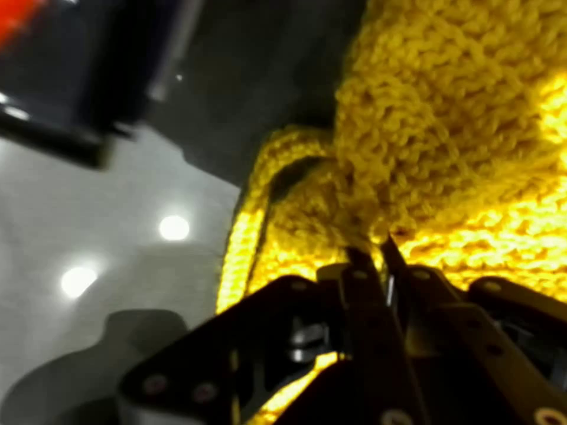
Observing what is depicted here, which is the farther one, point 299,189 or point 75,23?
point 299,189

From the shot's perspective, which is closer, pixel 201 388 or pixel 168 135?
pixel 201 388

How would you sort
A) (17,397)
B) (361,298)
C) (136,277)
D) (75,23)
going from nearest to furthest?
(75,23) < (361,298) < (136,277) < (17,397)

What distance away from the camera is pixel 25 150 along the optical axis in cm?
15.7

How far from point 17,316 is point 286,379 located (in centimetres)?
15.1

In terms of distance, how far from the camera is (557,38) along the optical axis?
5.15 inches

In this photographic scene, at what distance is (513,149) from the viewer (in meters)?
0.142

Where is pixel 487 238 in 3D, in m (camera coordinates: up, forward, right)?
(-0.009, 0.153, 0.073)

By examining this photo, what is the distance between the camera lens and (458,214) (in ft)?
0.489

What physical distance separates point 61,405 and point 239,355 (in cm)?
20.1

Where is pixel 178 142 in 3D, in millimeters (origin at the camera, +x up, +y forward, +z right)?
(26, 159, -39)

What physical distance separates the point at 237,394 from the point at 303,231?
0.068 metres

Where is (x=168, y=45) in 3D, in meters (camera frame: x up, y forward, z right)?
(0.028, 0.074, -0.019)

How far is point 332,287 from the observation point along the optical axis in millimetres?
128

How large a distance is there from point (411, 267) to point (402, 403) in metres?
0.067

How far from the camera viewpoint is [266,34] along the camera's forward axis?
14.0 cm

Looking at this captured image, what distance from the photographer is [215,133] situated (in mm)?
158

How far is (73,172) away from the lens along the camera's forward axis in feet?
0.536

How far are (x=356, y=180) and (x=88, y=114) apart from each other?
0.304 feet

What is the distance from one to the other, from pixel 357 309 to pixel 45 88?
0.077 metres

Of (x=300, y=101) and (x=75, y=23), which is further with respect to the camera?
(x=300, y=101)

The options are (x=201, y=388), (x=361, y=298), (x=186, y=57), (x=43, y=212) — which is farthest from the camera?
(x=43, y=212)

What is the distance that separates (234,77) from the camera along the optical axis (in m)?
0.147
